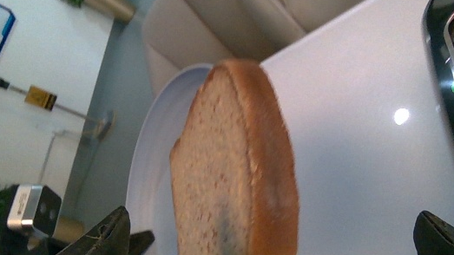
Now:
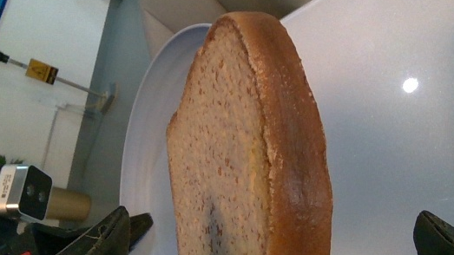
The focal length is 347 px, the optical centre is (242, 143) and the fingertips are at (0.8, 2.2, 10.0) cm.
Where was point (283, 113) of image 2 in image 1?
[262, 138]
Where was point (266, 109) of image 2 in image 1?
[249, 135]
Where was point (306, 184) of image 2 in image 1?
[279, 189]
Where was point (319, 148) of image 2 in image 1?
[289, 164]
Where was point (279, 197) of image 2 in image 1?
[258, 198]
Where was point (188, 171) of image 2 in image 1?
[189, 188]
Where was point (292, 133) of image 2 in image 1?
[268, 152]
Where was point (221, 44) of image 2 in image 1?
[218, 84]
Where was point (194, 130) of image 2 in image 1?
[194, 153]
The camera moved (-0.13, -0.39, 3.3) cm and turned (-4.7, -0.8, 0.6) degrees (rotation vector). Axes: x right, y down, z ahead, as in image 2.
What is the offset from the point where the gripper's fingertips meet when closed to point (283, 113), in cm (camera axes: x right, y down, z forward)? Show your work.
In image 1: (262, 138)
Lens distortion: small
Without the rotation = (262, 138) rotated by (4.7, 0.8, -0.6) degrees = (267, 109)
Parallax in x = 267 - 283 = -16 px
Pixels from centre = 267 - 242 = 25 px
Depth = (focal length * move right - pixels from centre * move ahead) / parallax = (347 * (-0.13) - 25 * 3.3) / (-16) = (-45.11 - 82.5) / (-16) = -127.61 / (-16) = 8.0 cm
Right of the camera = (x - centre x) * depth / focal length = (283 - 242) * 8.0 / 347 = 0.9 cm
Down from the camera = (y - centre y) * depth / focal length = (113 - 143) * 8.0 / 347 = -0.7 cm
From the fingertips = (right, down, depth) - fingertips = (0.9, -0.7, 8.0) - (0.8, 2.2, 10.0) = (0.1, -2.9, -2.0) cm
Is that point where the fingertips would close? no
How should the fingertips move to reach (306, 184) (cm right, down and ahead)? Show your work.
In image 1: (279, 189)
Lens distortion: small
Without the rotation = (279, 189) rotated by (4.7, 0.8, -0.6) degrees = (284, 160)
Parallax in y = 160 - 184 = -24 px
Pixels from centre = 160 - 143 = 17 px
Depth = (focal length * move down - pixels from centre * move ahead) / parallax = (347 * (-0.39) - 17 * 3.3) / (-24) = (-135.33 - 56.1) / (-24) = -191.43 / (-24) = 8.0 cm
Right of the camera = (x - centre x) * depth / focal length = (306 - 242) * 8.0 / 347 = 1.5 cm
Down from the camera = (y - centre y) * depth / focal length = (184 - 143) * 8.0 / 347 = 0.9 cm
From the fingertips = (right, down, depth) - fingertips = (1.5, 0.9, 8.0) - (0.8, 2.2, 10.0) = (0.7, -1.3, -2.0) cm
Is that point where the fingertips would close? no
